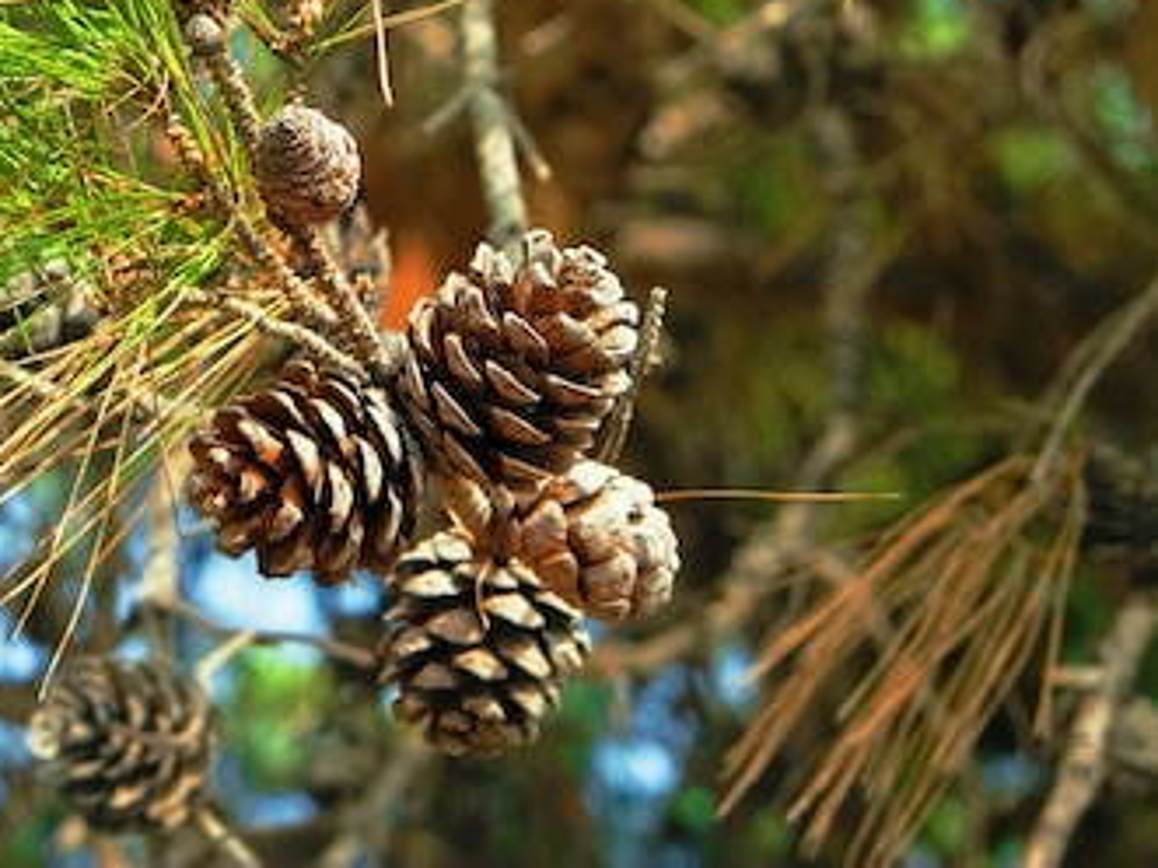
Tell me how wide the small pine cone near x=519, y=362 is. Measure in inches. 1.9 in wide.
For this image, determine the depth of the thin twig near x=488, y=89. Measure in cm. Maybe 111.6 cm.
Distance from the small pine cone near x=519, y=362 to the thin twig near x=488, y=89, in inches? Just about 11.2 in.
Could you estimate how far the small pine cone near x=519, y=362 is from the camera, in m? The camera is 0.837 m from the small pine cone near x=519, y=362.
